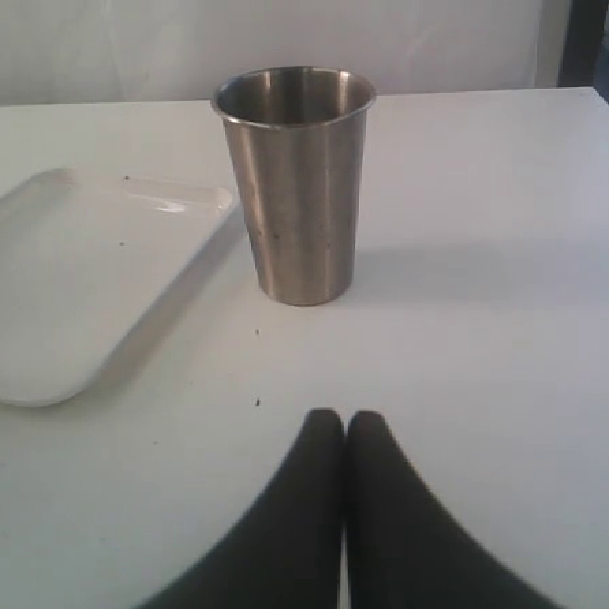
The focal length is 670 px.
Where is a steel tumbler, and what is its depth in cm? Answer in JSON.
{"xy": [298, 185], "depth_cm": 35.0}
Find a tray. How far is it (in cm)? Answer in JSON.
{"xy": [52, 273], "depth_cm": 45.0}
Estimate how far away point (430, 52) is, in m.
0.71
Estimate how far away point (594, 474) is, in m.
0.31
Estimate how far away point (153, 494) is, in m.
0.30
